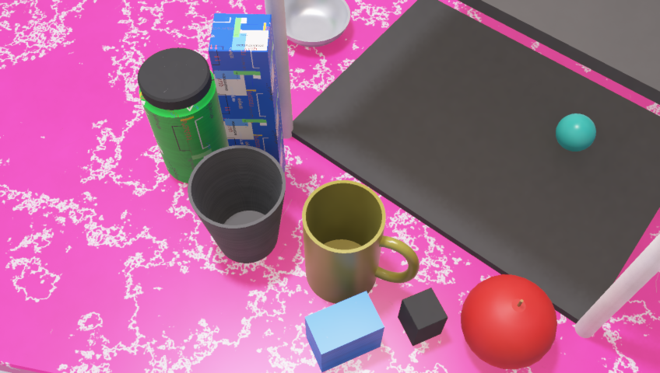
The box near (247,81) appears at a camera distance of 53 cm.
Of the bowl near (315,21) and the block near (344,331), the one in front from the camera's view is the block.
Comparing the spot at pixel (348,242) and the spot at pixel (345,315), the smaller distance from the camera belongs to the spot at pixel (345,315).
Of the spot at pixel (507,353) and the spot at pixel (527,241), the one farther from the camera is the spot at pixel (527,241).
